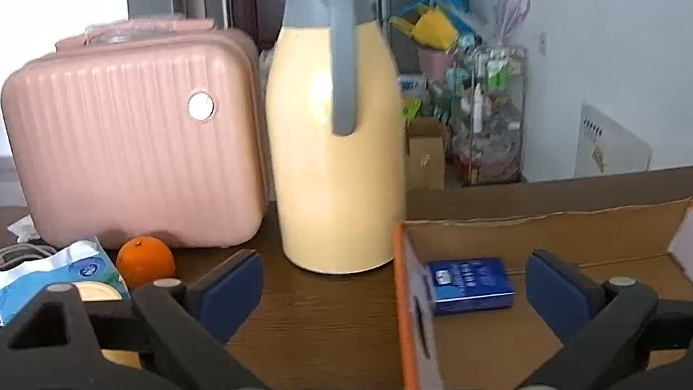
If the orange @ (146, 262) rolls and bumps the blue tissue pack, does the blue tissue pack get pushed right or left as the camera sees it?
Right.
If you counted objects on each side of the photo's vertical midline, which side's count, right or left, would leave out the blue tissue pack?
Left.
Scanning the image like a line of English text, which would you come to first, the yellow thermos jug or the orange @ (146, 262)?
The orange.
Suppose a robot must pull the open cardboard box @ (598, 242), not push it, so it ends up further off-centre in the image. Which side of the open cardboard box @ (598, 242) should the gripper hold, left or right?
Right.
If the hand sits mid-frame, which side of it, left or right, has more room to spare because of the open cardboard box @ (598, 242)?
Left.
